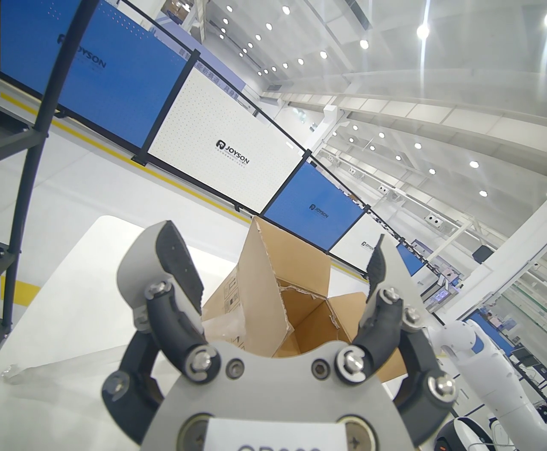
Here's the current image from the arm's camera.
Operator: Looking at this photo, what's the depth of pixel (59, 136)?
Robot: about 1.52 metres
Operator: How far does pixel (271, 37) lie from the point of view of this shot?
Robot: about 6.45 metres
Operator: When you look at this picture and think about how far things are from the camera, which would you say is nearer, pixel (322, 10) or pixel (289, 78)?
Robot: pixel (322, 10)
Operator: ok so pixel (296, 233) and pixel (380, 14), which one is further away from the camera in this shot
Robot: pixel (380, 14)
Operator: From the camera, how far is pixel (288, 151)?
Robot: about 2.39 metres
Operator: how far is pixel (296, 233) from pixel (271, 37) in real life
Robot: about 7.22 metres
